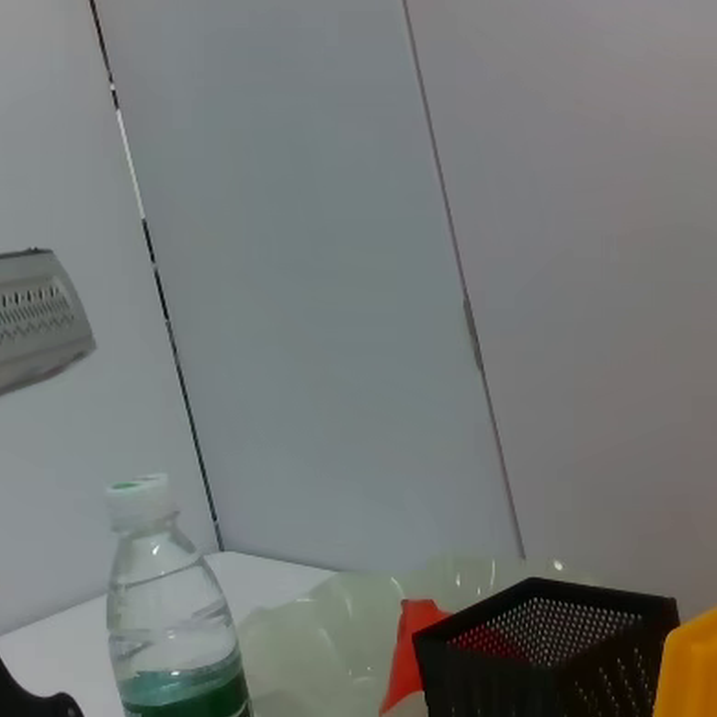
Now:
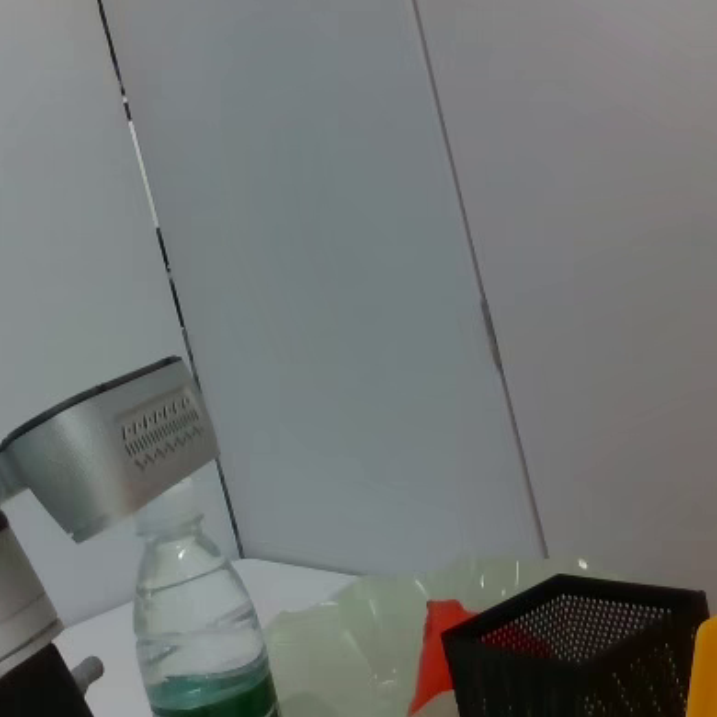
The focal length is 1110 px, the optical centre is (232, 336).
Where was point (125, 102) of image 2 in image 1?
[113, 89]
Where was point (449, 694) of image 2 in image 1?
[419, 695]
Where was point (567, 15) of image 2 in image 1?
[555, 16]
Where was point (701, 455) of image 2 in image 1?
[678, 459]
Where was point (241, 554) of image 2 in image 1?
[220, 547]
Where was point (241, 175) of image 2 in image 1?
[228, 168]
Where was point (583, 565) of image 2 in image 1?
[559, 566]
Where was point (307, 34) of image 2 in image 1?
[296, 28]
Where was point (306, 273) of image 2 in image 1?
[290, 267]
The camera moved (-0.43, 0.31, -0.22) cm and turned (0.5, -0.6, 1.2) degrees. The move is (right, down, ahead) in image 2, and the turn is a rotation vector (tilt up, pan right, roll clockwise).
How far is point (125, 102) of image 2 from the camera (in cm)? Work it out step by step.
Same point in image 1: (113, 89)
Lens distortion: small
With the camera's turn undone = (113, 89) rotated by (-0.5, 0.6, -1.2) degrees = (120, 102)
Disparity in x = 120 - 125 = -5 px, too small to triangulate
Depth ≈ 105.4 cm
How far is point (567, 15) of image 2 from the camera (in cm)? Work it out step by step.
Same point in image 1: (555, 16)
Lens distortion: small
With the camera's turn undone = (555, 16) rotated by (-0.5, 0.6, -1.2) degrees = (560, 19)
Disparity in x = 560 - 567 = -7 px, too small to triangulate
Depth ≈ 62.1 cm
